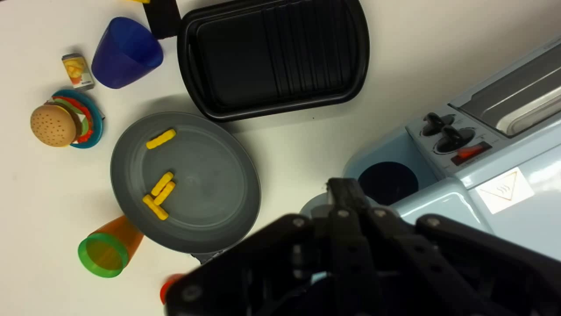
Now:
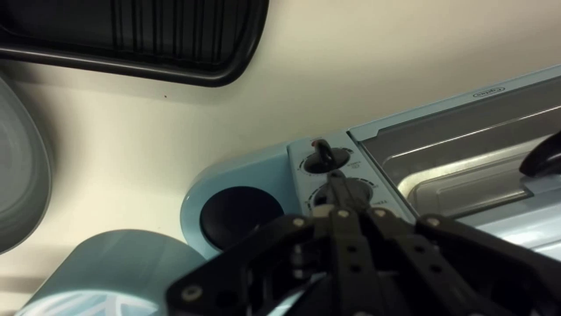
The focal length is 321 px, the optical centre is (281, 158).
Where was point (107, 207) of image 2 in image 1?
[289, 202]
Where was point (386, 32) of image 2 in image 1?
[460, 23]
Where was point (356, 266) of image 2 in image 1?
on the gripper
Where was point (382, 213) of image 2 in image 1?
on the gripper
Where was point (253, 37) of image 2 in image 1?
[364, 61]
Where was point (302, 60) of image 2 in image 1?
[400, 64]
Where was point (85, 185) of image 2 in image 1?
[274, 190]
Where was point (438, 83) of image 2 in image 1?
[517, 44]
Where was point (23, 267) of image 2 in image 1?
hidden
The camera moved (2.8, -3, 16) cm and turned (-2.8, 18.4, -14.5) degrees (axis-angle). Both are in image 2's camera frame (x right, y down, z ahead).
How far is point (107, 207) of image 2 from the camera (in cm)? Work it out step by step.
In image 1: (289, 202)
Lens distortion: small
Corrected for the turn = (289, 202) rotated by (2.8, -18.4, 14.5) degrees = (174, 175)
Disparity in x = 174 - 107 = 67 px
Pixels from centre = 174 - 281 = -107 px
Depth = (focal length * move right - pixels from centre * move ahead) / disparity = (321 * 2.8 - (-107) * 16) / 67 = (898.8 - (-1712)) / 67 = 2610.8 / 67 = 39.0 cm
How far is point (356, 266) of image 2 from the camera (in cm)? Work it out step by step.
In image 1: it moves with the camera, so can't triangulate
Estimated depth ~ 9.0 cm
